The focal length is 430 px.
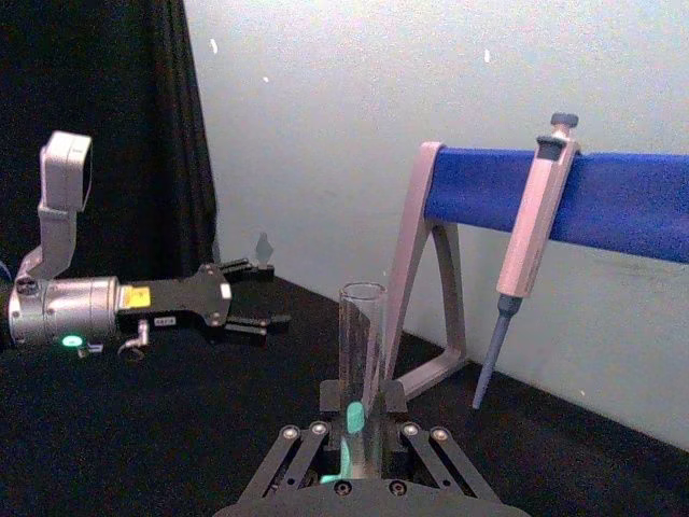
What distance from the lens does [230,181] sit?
0.93 metres

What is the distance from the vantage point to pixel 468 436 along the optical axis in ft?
1.34

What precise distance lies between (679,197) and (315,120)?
524 mm

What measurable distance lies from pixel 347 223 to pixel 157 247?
0.55 meters

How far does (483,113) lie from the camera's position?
0.47 metres

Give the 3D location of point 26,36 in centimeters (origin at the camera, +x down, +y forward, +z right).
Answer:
(-40.3, 76.1, -57.0)

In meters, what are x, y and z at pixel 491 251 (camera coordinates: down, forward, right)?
(-0.009, 0.501, 0.177)

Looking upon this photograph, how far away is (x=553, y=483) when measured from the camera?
1.156 ft

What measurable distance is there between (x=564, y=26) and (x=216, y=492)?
1.687 feet

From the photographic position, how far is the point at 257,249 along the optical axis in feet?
2.96

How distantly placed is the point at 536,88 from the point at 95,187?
2.792 ft

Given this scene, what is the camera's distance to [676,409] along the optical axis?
0.39 meters

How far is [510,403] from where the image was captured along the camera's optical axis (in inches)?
18.02

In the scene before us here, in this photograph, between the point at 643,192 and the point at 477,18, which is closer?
the point at 643,192

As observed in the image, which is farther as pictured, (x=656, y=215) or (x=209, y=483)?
(x=209, y=483)

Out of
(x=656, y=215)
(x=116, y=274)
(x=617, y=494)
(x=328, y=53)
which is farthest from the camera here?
(x=116, y=274)

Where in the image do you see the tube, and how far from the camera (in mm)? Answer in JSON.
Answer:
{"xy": [361, 339], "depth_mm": 136}

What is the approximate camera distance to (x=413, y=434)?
5.29 inches
